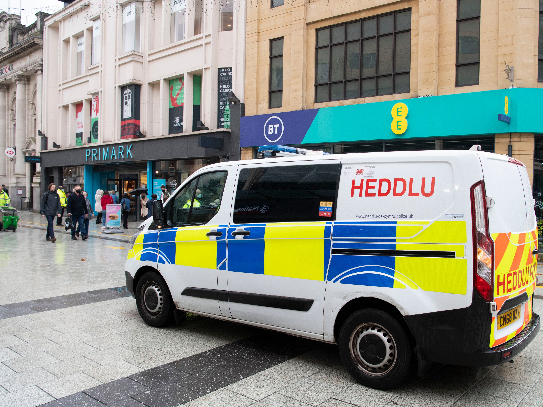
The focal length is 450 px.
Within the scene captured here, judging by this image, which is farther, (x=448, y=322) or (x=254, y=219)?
(x=254, y=219)

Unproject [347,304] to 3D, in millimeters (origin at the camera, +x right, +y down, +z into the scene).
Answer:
(668, 880, 3914)

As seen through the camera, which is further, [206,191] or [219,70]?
[219,70]

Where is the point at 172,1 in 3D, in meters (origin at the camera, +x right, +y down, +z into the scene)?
(-4.61, -9.41, 20.89)

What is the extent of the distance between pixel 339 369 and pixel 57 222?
761 inches

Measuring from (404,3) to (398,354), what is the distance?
1302 cm

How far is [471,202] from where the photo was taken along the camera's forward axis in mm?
3365

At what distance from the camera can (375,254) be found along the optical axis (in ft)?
12.3

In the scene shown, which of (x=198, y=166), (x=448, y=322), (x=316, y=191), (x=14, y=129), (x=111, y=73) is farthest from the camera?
(x=14, y=129)

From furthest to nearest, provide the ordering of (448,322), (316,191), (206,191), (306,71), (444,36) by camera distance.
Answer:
(306,71)
(444,36)
(206,191)
(316,191)
(448,322)

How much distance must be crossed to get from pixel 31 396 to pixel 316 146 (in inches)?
513

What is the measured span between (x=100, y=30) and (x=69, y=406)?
83.5ft

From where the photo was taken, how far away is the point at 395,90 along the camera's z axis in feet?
46.2

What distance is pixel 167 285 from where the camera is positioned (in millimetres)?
5376

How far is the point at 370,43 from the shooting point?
14587mm

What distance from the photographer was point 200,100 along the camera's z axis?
65.0 ft

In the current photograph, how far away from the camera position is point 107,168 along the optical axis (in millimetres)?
25912

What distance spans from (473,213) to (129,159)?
2100cm

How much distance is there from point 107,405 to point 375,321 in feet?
7.28

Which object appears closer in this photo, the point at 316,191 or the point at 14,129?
the point at 316,191

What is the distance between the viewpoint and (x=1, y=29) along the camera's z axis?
37.3 meters

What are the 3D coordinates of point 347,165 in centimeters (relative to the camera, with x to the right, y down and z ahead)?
(69, -35, 406)

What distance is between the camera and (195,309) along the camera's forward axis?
16.8 feet
